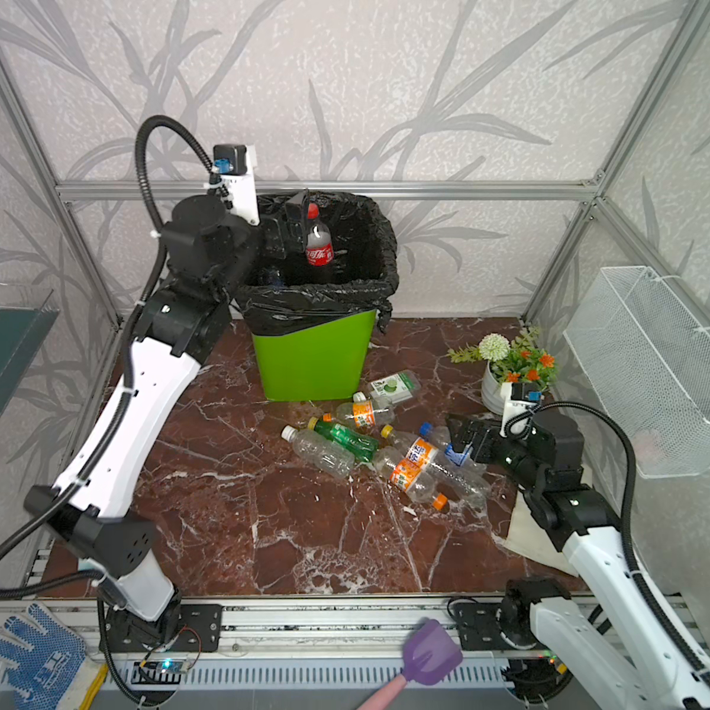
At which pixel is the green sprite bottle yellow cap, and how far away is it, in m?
(362, 446), 0.916 m
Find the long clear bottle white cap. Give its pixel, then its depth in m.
(312, 446), 0.921 m
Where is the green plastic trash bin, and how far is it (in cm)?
(323, 359), 94.5 cm
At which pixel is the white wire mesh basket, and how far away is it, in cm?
(658, 403), 80.7 cm
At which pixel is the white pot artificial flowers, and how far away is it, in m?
(520, 360), 0.958 m
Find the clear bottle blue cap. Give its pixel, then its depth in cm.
(441, 460), 91.5 cm
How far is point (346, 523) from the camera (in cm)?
87.4
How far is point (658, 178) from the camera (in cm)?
84.4
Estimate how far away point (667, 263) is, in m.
0.817
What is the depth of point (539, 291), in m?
1.196
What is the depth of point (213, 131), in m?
0.897
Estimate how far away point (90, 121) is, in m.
0.873
